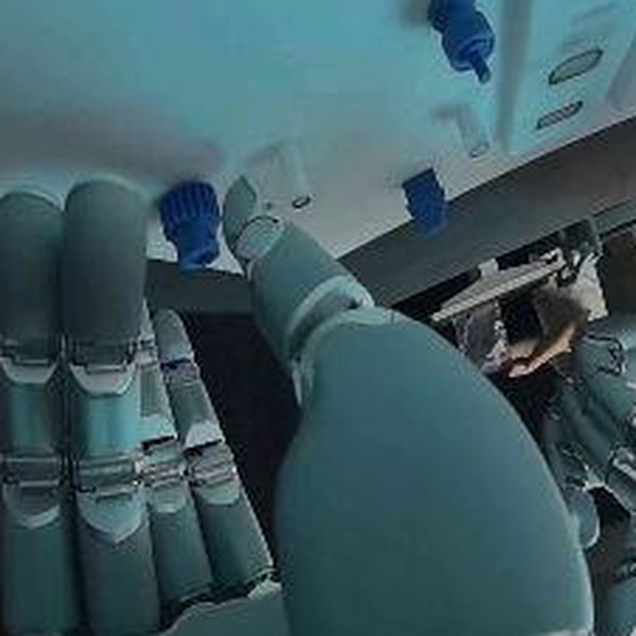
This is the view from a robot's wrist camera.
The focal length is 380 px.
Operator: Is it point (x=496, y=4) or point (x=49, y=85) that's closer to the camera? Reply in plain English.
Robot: Point (x=49, y=85), I think.
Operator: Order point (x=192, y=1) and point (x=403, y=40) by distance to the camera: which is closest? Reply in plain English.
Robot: Going with point (x=192, y=1).
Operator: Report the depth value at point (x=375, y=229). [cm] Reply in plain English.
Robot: It's about 24.4 cm away.
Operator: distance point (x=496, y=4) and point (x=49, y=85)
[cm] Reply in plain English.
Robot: About 11.8 cm, straight-line.
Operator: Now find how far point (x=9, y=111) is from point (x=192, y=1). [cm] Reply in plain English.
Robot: About 4.5 cm apart.
